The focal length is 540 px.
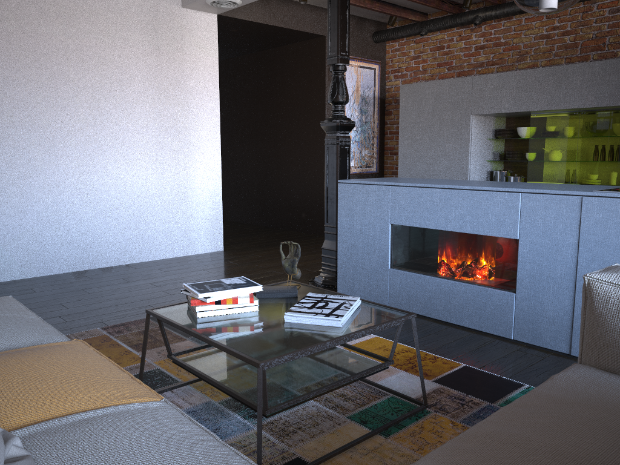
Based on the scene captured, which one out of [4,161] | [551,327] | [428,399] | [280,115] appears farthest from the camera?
[280,115]

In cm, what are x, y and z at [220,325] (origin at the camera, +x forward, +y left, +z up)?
(195, 33, -33)

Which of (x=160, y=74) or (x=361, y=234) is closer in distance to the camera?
(x=361, y=234)

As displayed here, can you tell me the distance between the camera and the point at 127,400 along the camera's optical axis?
1.42 m

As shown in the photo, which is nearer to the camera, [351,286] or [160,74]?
[351,286]

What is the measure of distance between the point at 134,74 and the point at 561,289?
402cm

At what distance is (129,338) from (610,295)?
238 cm

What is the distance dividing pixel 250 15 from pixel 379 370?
15.3ft

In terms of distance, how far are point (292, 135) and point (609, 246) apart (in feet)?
16.4

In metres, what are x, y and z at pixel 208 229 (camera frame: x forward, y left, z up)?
(5.62, 1.06, 0.06)

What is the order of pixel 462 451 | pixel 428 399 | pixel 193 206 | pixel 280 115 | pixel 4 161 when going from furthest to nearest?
pixel 280 115 → pixel 193 206 → pixel 4 161 → pixel 428 399 → pixel 462 451

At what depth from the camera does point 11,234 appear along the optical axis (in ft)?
14.4

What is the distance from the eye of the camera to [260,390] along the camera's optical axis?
160cm

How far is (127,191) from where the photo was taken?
16.4 ft

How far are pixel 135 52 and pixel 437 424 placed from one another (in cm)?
426

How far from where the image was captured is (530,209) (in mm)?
2797

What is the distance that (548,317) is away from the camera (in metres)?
2.79

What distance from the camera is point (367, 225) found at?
366 centimetres

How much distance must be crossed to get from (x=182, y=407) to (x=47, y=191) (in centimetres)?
309

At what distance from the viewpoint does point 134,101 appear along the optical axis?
494cm

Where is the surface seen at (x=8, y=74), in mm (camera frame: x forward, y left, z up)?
(4235, 2381, 1276)

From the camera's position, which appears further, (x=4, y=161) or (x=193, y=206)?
(x=193, y=206)

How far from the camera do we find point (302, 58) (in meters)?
6.75
